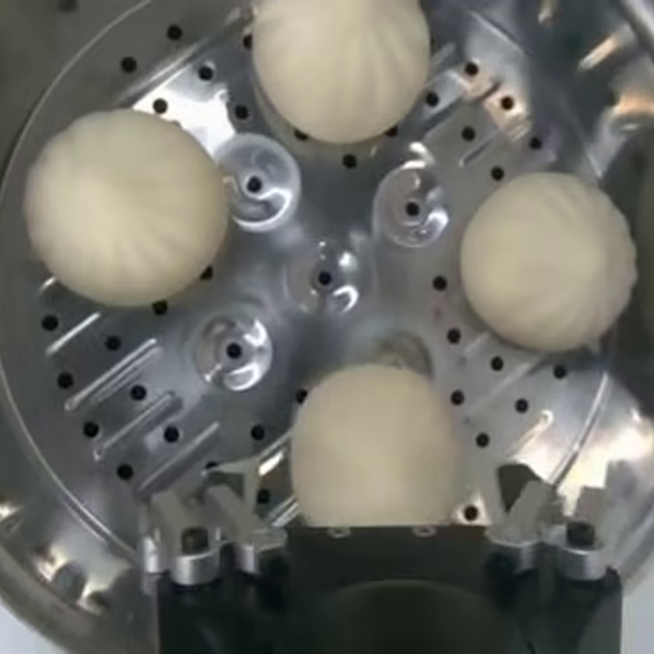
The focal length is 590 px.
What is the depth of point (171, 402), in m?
0.249
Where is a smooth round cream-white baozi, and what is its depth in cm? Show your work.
Pixel: (125, 201)
Opposite edges: (54, 137), (195, 278)
Apparent span = √((195 - 54)² + (278 - 137)²) = 199 px
True span ≈ 7.1 cm
Depth = focal length × true span / apparent span = 590 × 7.1 / 199 = 21.1 cm
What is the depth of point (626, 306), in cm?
24.5
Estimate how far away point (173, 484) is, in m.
0.247
